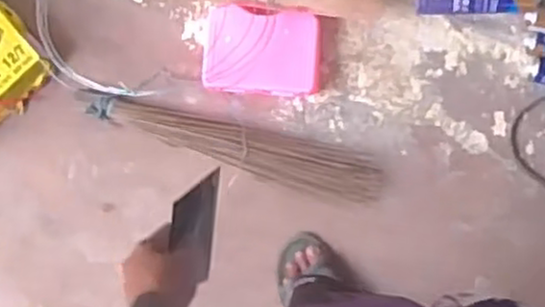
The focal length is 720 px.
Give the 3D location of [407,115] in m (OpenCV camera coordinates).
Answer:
(0.258, -0.072, 1.402)

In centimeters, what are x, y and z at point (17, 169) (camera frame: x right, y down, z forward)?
(-51.6, 3.3, 143.7)

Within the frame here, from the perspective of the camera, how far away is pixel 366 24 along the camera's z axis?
139.3cm

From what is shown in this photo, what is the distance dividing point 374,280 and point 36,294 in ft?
2.202

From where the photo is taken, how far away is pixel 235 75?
4.494 ft

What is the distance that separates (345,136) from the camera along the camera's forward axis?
4.585 ft

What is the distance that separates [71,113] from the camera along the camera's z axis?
142.3 centimetres

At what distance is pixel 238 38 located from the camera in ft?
4.470

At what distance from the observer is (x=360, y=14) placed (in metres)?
1.389

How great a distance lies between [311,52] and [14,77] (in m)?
0.578

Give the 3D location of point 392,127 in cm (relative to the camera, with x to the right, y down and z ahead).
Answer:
(23.0, -5.0, 140.3)

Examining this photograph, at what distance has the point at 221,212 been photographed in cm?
134.8

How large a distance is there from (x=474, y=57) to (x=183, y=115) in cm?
56.4

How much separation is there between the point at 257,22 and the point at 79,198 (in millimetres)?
495

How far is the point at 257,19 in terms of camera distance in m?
1.355

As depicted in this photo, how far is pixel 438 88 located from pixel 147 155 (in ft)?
1.913

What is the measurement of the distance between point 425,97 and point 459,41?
0.122 metres

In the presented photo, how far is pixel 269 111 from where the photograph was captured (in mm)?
1431
